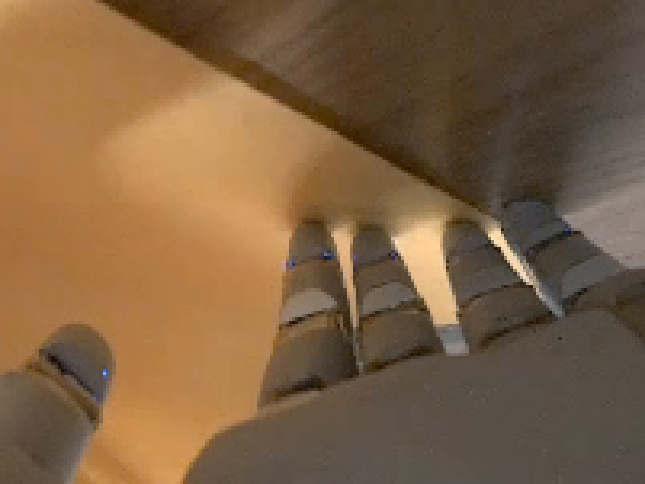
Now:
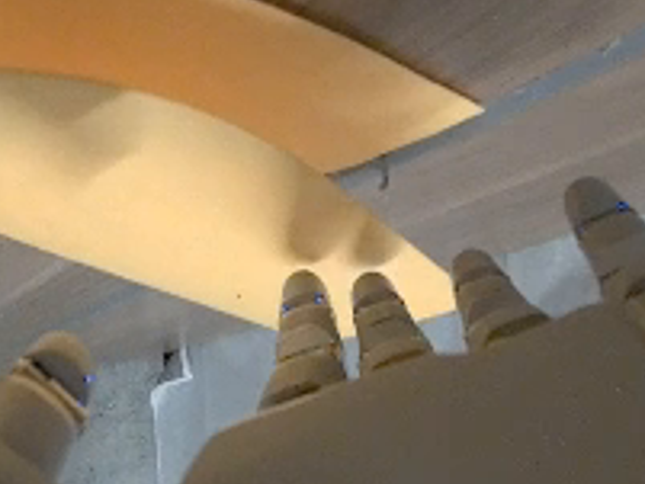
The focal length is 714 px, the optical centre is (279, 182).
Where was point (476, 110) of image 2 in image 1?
hidden
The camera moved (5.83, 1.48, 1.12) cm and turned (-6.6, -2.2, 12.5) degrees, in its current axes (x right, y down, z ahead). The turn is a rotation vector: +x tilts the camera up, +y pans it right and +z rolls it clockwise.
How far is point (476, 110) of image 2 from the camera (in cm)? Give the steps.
In image 1: hidden, so can't triangulate
Depth by eye ≈ 26.0 cm
